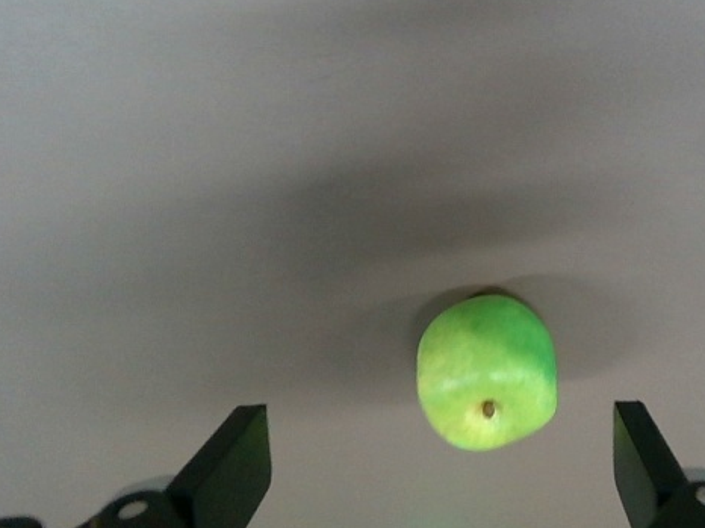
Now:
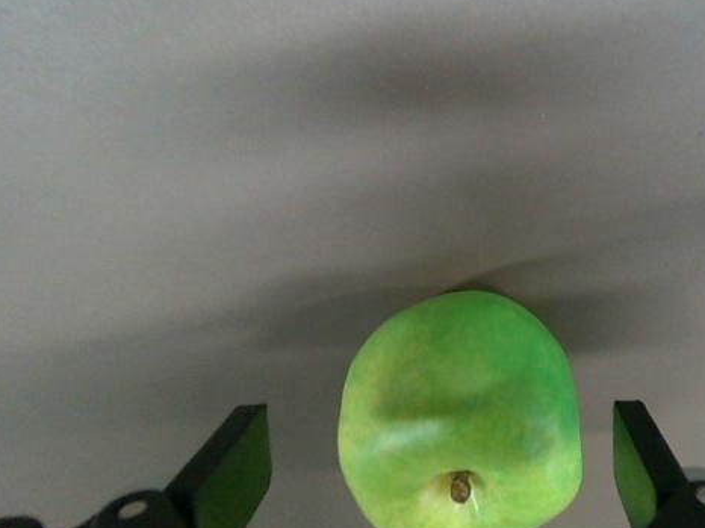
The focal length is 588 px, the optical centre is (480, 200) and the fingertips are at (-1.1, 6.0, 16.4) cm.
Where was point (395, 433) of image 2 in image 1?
[453, 379]
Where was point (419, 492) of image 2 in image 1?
[465, 412]
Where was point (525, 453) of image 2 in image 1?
[525, 390]
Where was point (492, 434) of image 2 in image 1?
[507, 381]
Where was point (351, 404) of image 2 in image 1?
[426, 364]
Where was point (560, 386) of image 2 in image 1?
[545, 353]
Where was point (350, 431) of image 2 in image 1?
[426, 378]
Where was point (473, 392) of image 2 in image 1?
[496, 358]
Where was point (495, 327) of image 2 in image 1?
[509, 319]
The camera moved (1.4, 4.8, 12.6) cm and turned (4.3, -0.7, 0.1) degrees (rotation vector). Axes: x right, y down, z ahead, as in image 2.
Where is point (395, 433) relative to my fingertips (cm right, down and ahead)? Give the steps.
Same point in image 1: (453, 379)
Lens distortion: small
Corrected for the turn = (453, 379) rotated by (-4.3, 0.7, -0.1) degrees = (460, 428)
Disparity in x = 460 - 395 = 65 px
Pixels from centre = 460 - 480 = -20 px
Depth = (focal length * move right - pixels from centre * move ahead) / disparity = (588 * 1.4 - (-20) * 12.6) / 65 = (823.2 - (-252)) / 65 = 1075.2 / 65 = 16.5 cm
Right of the camera = (x - centre x) * depth / focal length = (395 - 480) * 16.5 / 588 = -2.4 cm
Down from the camera = (y - centre y) * depth / focal length = (433 - 200) * 16.5 / 588 = 6.5 cm
Offset = (right, down, depth) - fingertips = (-2.4, 6.5, 16.5) - (-1.1, 6.0, 16.4) = (-1.3, 0.5, 0.1) cm
Would closing now pinch that exact spot? yes
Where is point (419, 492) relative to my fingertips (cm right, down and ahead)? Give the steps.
Same point in image 1: (465, 412)
Lens distortion: small
Corrected for the turn = (465, 412) rotated by (-4.3, 0.7, -0.1) degrees = (472, 463)
Disparity in x = 472 - 419 = 53 px
Pixels from centre = 472 - 480 = -8 px
Depth = (focal length * move right - pixels from centre * move ahead) / disparity = (588 * 1.4 - (-8) * 12.6) / 53 = (823.2 - (-100.8)) / 53 = 924 / 53 = 17.4 cm
Right of the camera = (x - centre x) * depth / focal length = (419 - 480) * 17.4 / 588 = -1.8 cm
Down from the camera = (y - centre y) * depth / focal length = (492 - 200) * 17.4 / 588 = 8.6 cm
Offset = (right, down, depth) - fingertips = (-1.8, 8.6, 17.4) - (-1.1, 6.0, 16.4) = (-0.7, 2.6, 1.0) cm
Would closing now pinch that exact spot? no
